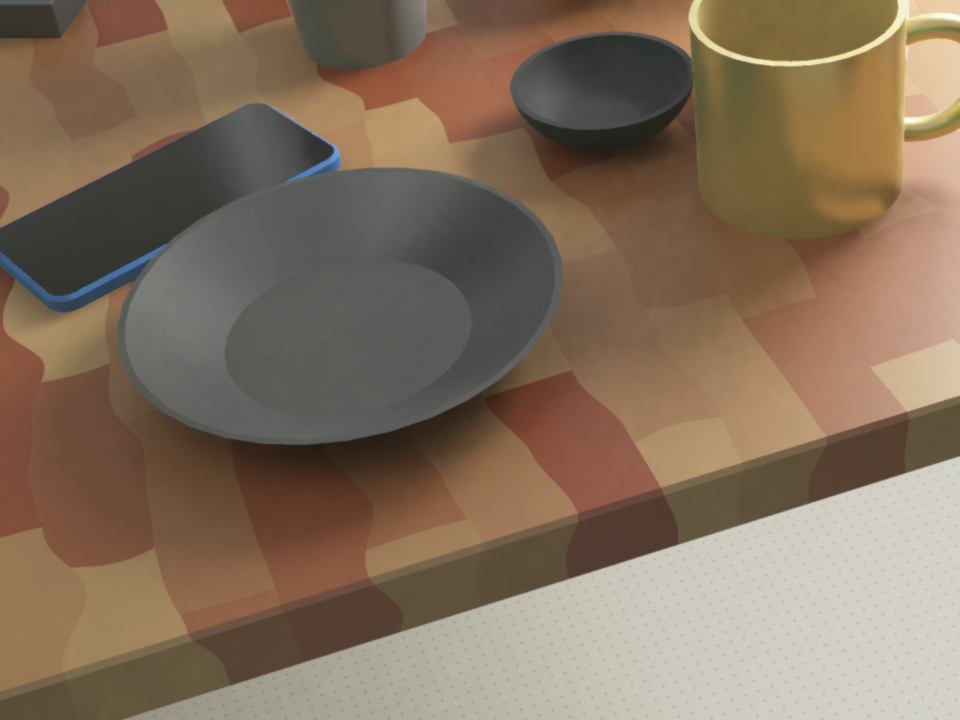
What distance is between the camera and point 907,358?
27.31 inches

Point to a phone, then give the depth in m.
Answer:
(154, 204), 0.821 m

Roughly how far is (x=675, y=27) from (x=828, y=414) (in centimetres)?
28.8

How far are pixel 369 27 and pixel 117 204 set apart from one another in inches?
6.00

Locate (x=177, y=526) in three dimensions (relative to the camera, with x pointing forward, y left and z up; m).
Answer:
(0.672, 0.108, -0.059)

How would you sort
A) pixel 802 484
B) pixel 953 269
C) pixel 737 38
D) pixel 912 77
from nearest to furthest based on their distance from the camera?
pixel 802 484 → pixel 953 269 → pixel 737 38 → pixel 912 77

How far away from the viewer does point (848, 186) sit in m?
0.744

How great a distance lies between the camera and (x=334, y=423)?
69.2 centimetres

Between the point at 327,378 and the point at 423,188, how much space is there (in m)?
0.106

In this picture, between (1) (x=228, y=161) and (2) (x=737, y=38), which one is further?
(1) (x=228, y=161)

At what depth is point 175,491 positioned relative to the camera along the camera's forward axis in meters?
0.687

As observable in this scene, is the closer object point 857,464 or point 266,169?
point 857,464

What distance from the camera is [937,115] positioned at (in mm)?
769

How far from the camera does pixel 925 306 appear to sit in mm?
716

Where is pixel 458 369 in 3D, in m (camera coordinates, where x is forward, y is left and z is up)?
(0.710, 0.008, -0.004)

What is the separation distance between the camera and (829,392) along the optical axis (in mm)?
685

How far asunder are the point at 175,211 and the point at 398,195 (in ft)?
0.334

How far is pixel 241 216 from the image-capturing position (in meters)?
0.783
